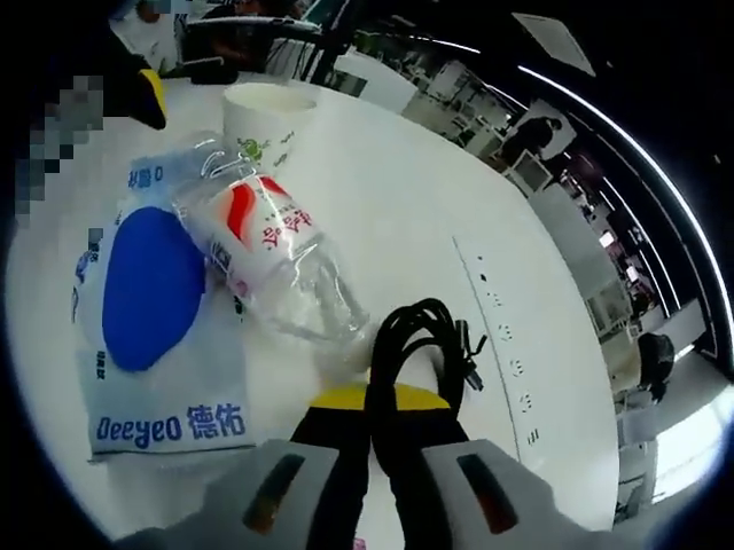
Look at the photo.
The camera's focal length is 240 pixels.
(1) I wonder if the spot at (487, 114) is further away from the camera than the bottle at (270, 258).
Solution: yes
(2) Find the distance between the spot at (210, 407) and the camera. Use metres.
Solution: ~0.080 m
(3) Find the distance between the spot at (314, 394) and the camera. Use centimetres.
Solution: ~12.3 cm
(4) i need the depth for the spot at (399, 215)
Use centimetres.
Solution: ~25.7 cm
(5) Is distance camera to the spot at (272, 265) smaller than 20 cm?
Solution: yes
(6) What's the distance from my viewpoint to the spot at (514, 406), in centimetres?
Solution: ~19.0 cm
